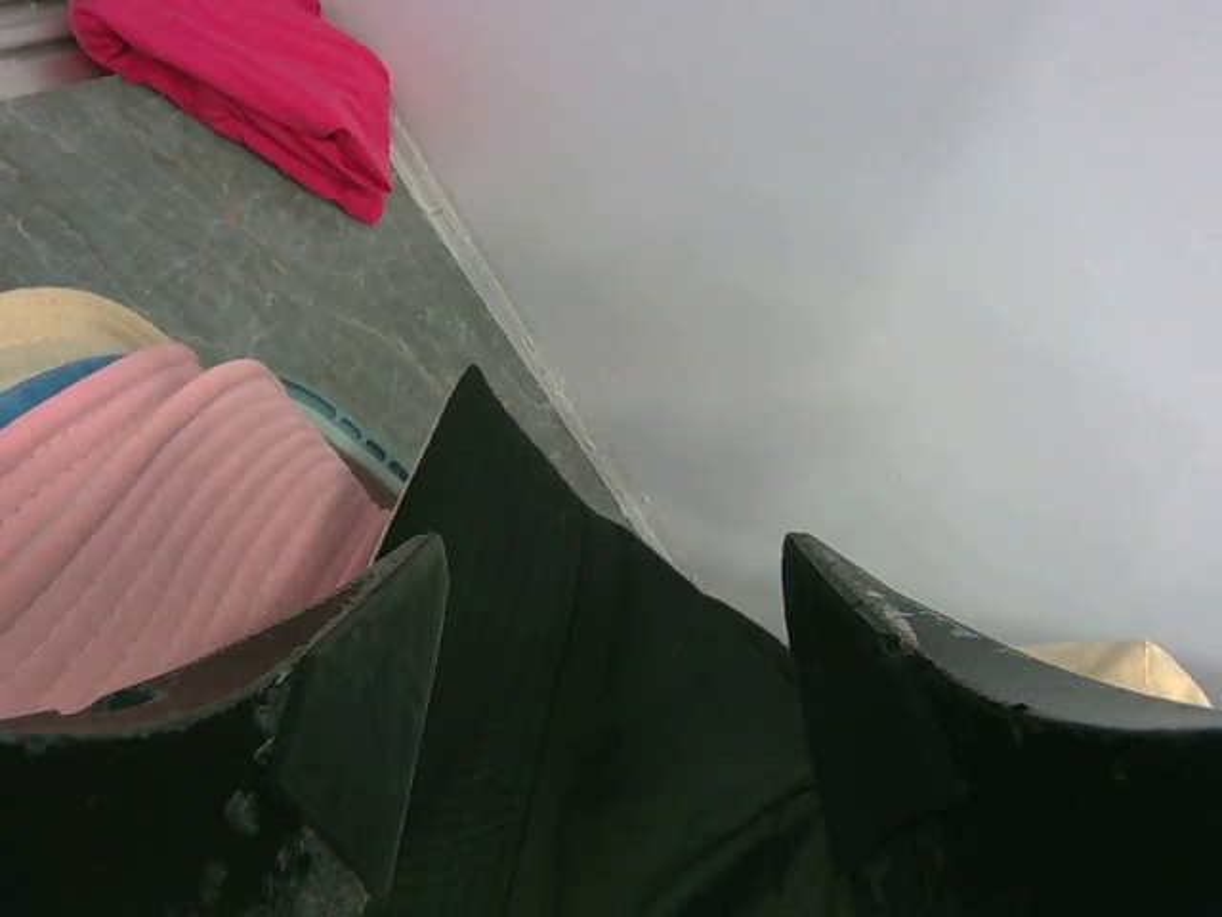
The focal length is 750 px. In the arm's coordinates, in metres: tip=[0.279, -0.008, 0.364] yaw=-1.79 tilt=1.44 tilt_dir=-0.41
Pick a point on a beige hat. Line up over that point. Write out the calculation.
Beige hat: pixel (1138, 667)
Going straight down, the gripper lands: left of the image
Error right in the image ≈ 0.343 m
Error up in the image ≈ 0.018 m
Image right, in the arm's axes = (cos(yaw), sin(yaw)) = (cos(-1.79), sin(-1.79)) = (-0.217, -0.976)
Image up, in the arm's axes = (-sin(yaw), cos(yaw)) = (0.976, -0.217)
Move = error right · image right + error up · image up = 0.343 · (-0.217, -0.976) + 0.018 · (0.976, -0.217) = (-0.057, -0.339) m
Goal = tip + move = (0.279, -0.008) + (-0.057, -0.339) = (0.222, -0.347) m
Distance to move = √((-0.057)² + (-0.339)²) = 0.344 m
Lined up already (within 0.02 m)? 0.344 ≥ 0.02, so no
